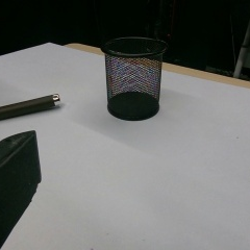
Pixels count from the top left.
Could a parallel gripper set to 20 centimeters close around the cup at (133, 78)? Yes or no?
Yes
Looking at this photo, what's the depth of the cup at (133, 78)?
0.296 meters
